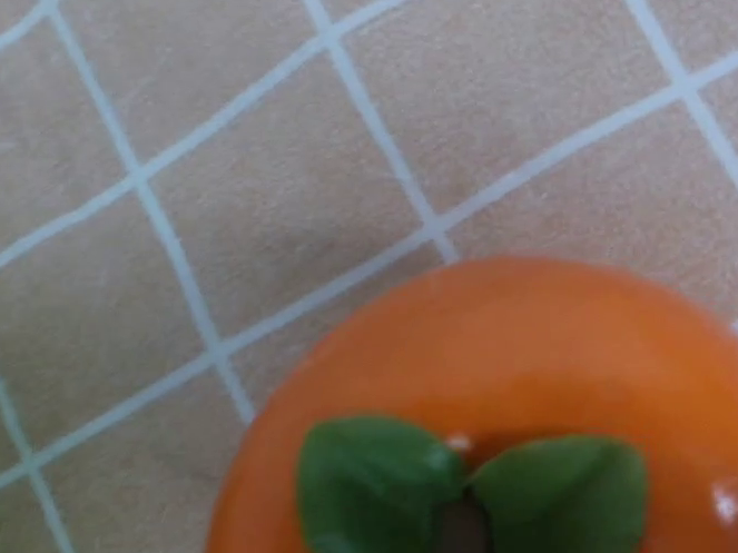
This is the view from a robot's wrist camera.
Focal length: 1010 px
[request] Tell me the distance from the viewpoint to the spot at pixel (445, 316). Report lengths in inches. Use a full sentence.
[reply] In this image, the depth of the spot at pixel (445, 316) is roughly 5.5 inches.
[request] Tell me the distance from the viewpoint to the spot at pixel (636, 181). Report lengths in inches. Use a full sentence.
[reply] In this image, the depth of the spot at pixel (636, 181) is roughly 7.1 inches.
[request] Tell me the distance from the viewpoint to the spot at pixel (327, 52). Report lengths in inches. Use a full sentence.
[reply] In this image, the depth of the spot at pixel (327, 52) is roughly 7.8 inches.
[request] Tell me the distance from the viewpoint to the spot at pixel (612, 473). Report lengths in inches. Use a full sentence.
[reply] In this image, the depth of the spot at pixel (612, 473) is roughly 4.7 inches.
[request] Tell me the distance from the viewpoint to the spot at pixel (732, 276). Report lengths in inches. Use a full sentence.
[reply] In this image, the depth of the spot at pixel (732, 276) is roughly 6.9 inches.
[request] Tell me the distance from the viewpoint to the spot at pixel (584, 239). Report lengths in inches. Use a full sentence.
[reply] In this image, the depth of the spot at pixel (584, 239) is roughly 7.2 inches.
